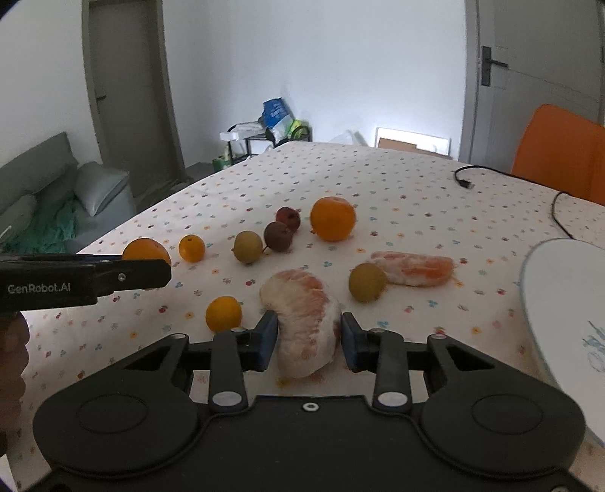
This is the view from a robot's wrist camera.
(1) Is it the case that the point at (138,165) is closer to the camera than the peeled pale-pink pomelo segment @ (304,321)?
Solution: No
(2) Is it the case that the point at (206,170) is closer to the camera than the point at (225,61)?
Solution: No
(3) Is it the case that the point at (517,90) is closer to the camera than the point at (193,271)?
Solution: No
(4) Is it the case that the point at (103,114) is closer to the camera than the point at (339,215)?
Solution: No
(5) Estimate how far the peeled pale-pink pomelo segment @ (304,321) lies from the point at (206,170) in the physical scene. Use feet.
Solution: ~8.6 ft
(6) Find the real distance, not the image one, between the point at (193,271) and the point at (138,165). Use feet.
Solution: ~8.3 ft
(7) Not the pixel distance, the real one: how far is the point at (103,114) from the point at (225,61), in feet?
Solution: ~3.7 ft
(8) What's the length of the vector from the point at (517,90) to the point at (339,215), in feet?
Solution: ~5.1 ft
